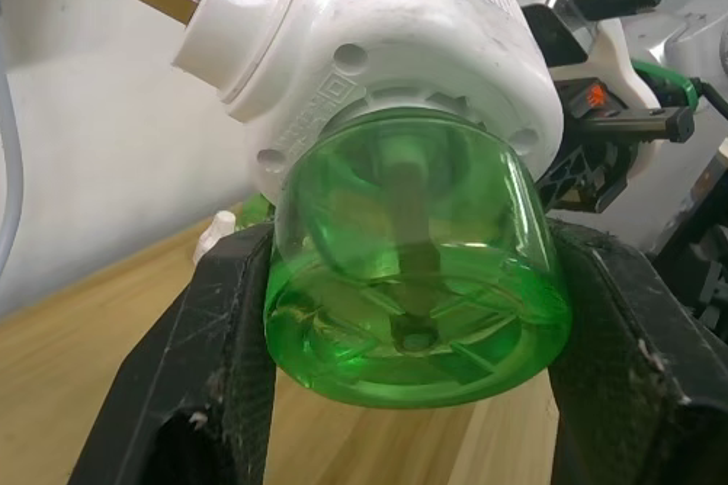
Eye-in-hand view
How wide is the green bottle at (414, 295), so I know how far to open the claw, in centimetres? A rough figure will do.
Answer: 4 centimetres
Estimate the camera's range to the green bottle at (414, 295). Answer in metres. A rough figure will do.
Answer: 0.07 metres
